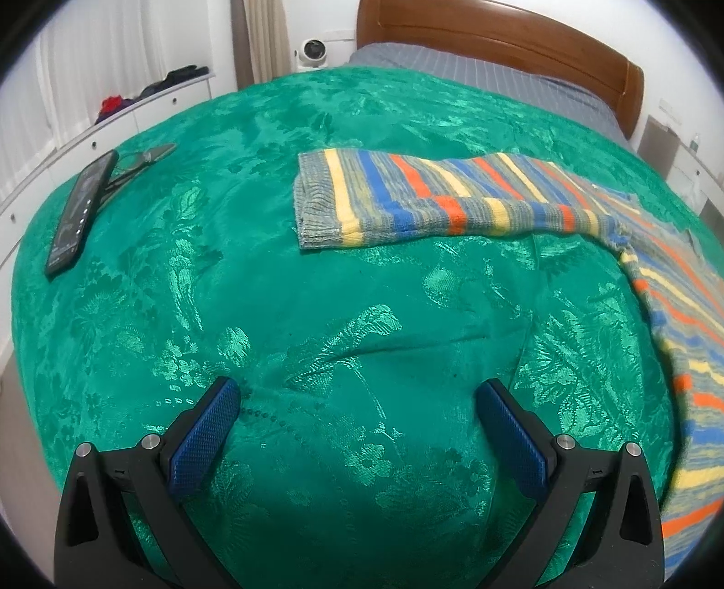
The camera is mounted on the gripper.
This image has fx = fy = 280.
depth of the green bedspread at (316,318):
101 mm
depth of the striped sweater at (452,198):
139 mm
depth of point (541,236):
137 mm
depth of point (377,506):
65 mm
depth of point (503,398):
75 mm
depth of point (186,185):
166 mm
